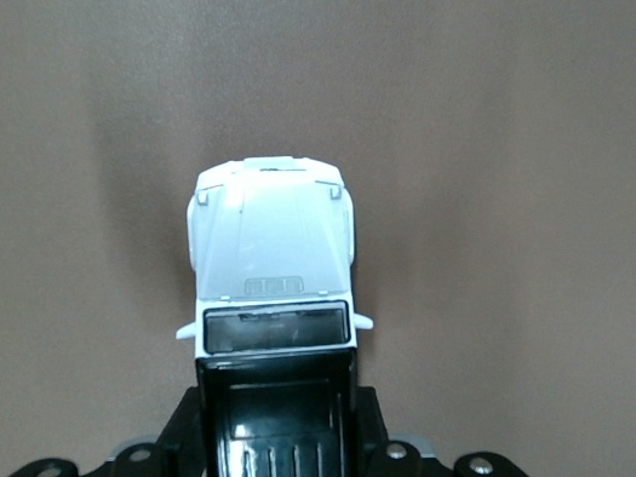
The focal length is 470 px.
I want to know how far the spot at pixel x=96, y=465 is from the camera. 17.8cm
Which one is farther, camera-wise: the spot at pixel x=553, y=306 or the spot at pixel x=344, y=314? the spot at pixel x=553, y=306
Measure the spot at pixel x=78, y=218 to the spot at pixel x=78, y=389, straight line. 6.4cm
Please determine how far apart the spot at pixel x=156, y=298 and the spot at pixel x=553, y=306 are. 15.1cm
